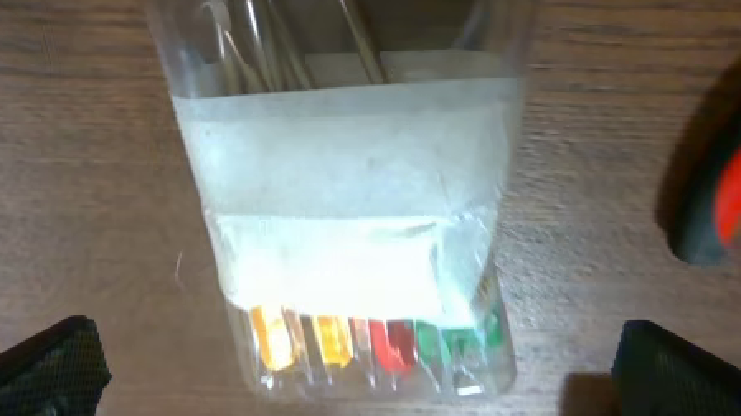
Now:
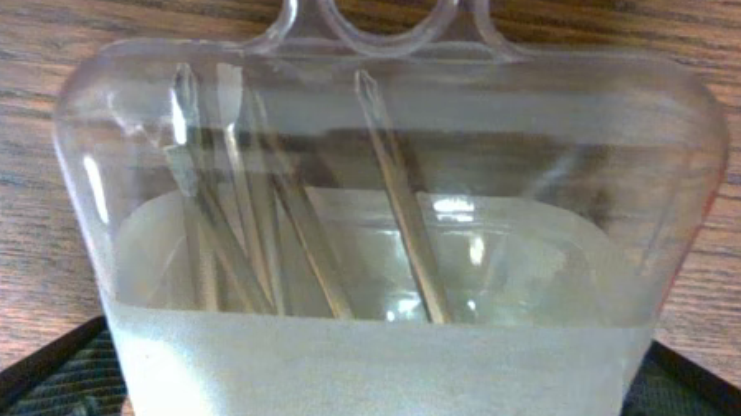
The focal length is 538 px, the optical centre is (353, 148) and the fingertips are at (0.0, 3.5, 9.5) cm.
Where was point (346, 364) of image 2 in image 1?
[328, 119]
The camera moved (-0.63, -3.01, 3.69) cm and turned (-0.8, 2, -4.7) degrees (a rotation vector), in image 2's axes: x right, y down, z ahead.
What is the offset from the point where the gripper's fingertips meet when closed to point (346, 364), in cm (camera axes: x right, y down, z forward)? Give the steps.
Same point in image 1: (328, 119)
Lens distortion: small
With the camera's turn undone = (328, 119) rotated by (0.8, -2, 4.7) degrees = (312, 109)
Disparity in y = 109 - 364 = -255 px
Pixels from centre = 109 - 148 = -39 px
Depth = (focal length * move down - pixels from centre * move ahead) / disparity = (538 * (-3.01) - (-39) * 3.69) / (-255) = (-1619.38 - (-143.91)) / (-255) = -1475.47 / (-255) = 5.8 cm
Right of the camera = (x - centre x) * depth / focal length = (346 - 353) * 5.8 / 538 = -0.1 cm
Down from the camera = (y - centre y) * depth / focal length = (364 - 148) * 5.8 / 538 = 2.3 cm
From the fingertips = (right, down, depth) - fingertips = (-0.1, 2.3, 5.8) - (0.0, 3.5, 9.5) = (-0.1, -1.2, -3.7) cm
Between the fingers? no
